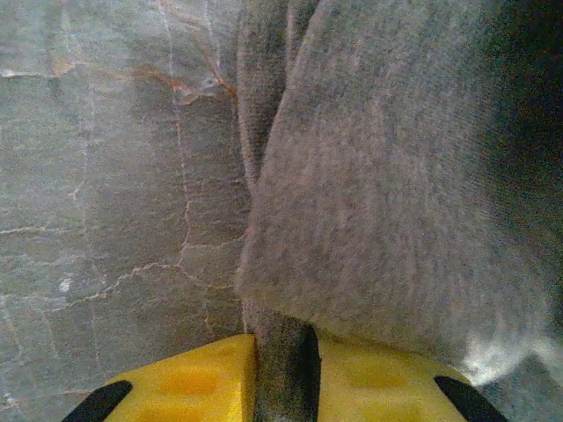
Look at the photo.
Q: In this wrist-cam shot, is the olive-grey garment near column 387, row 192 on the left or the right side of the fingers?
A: right
